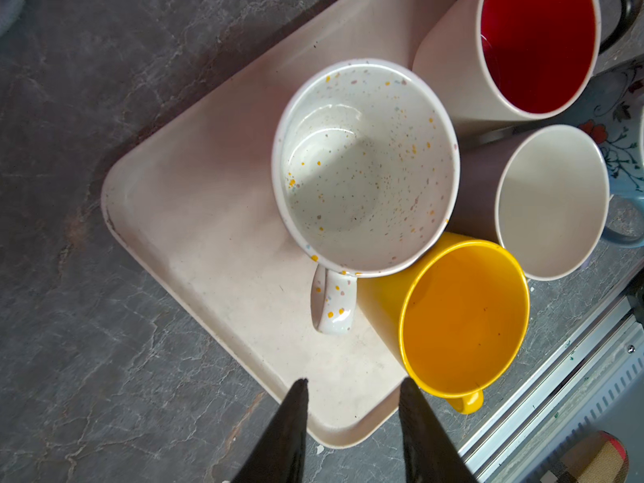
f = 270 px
From the camera's view, to catch the speckled white cup at pixel column 366, row 148 before it topples sideways into the red-lined cup at pixel column 529, row 54, put the support on its right or left side?
right
If something struck the red-lined cup at pixel column 529, row 54 on its right as seen in the photo, would the red-lined cup at pixel column 529, row 54 move toward the edge or the middle of the frame?
the middle
To crop the speckled white cup at pixel column 366, row 148 out of the photo while keeping the red-lined cup at pixel column 529, row 54, which edge should you trim from: top or bottom?
bottom
